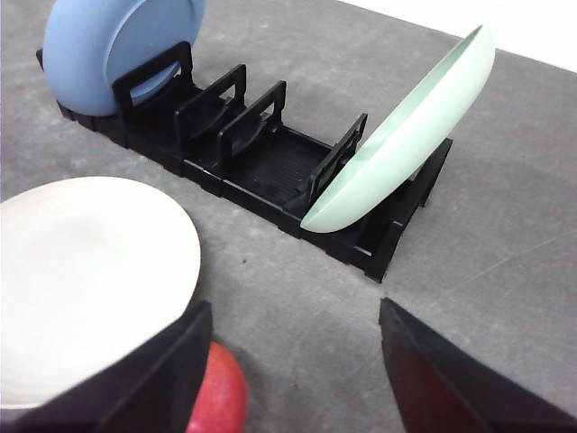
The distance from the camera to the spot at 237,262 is 14.0 inches.
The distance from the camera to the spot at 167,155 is 16.1 inches.
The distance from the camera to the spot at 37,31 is 23.0 inches.
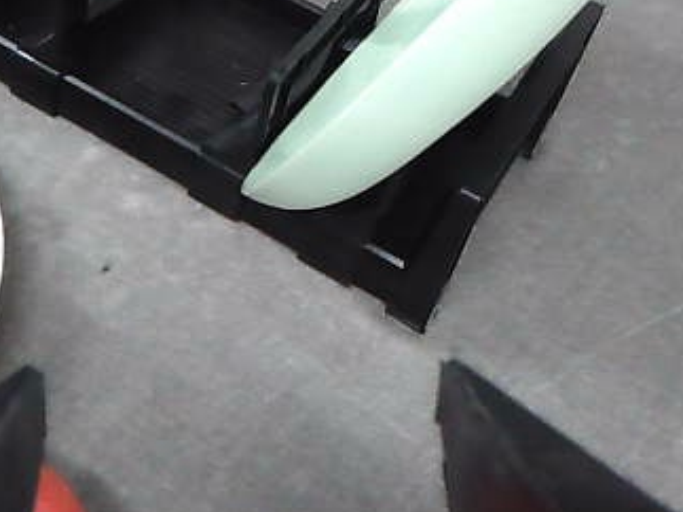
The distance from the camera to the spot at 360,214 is 13.8 inches.
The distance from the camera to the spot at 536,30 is 9.7 inches.
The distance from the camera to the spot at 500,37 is 9.5 inches.
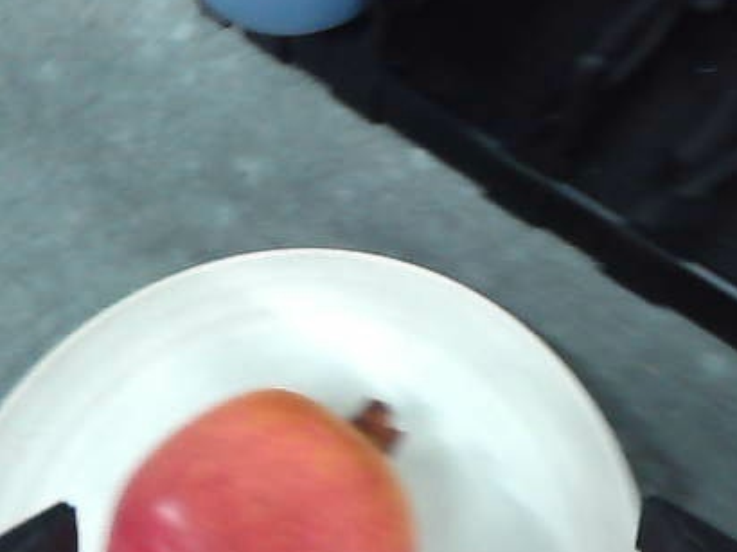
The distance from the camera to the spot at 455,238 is 11.2 inches.
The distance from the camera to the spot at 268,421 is 7.5 inches.
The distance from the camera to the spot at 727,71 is 11.3 inches.
